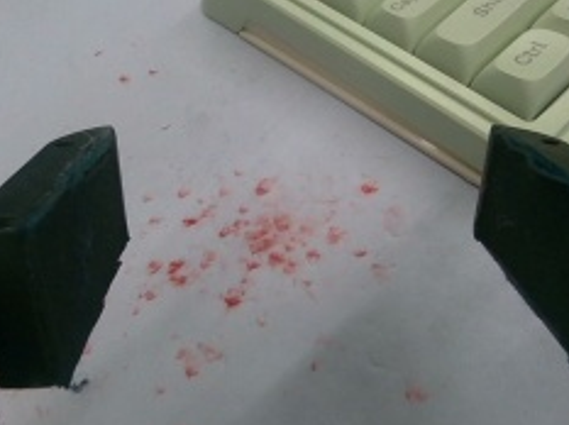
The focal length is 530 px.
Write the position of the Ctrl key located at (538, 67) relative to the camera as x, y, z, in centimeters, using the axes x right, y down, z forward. (6.4, -3.1, 12.8)
